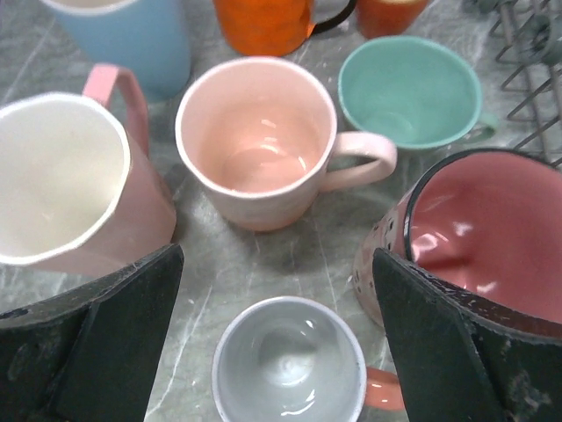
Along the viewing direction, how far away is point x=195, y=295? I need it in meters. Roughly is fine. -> 0.25 meters
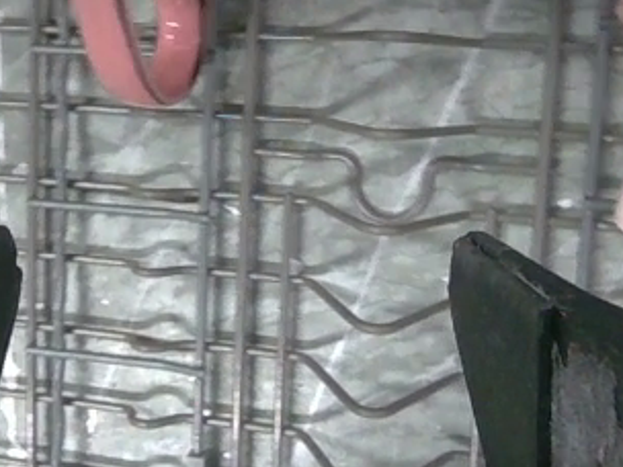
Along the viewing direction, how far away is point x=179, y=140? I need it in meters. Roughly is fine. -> 0.30 meters
